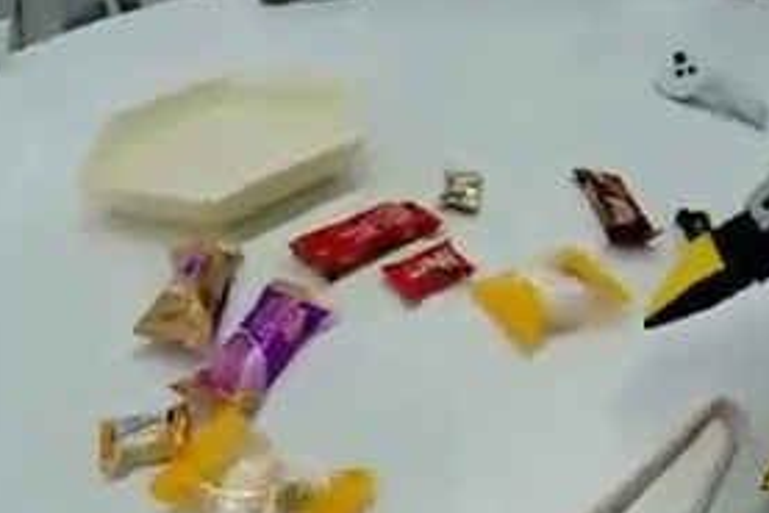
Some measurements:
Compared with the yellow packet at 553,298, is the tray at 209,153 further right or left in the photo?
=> left
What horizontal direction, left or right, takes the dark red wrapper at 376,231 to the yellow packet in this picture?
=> right
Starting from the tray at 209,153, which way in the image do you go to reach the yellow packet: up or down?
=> down
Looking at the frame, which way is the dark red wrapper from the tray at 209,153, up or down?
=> down
